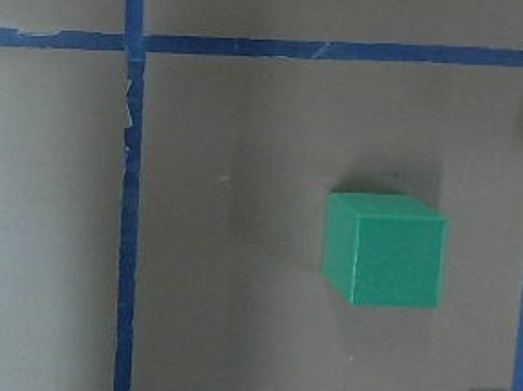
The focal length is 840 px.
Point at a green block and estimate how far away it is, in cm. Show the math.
Location: (383, 256)
Opposite edges: (325, 247), (442, 253)
Size in pixels = sqrt((442 - 325)^2 + (253 - 247)^2) = 117 px
Real size ≈ 6.2 cm
Depth = focal length * real size / size in pixels = 840 * 6.2 / 117 = 44.5 cm
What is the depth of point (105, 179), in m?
0.463
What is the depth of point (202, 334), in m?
0.482
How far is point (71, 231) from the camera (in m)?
0.466
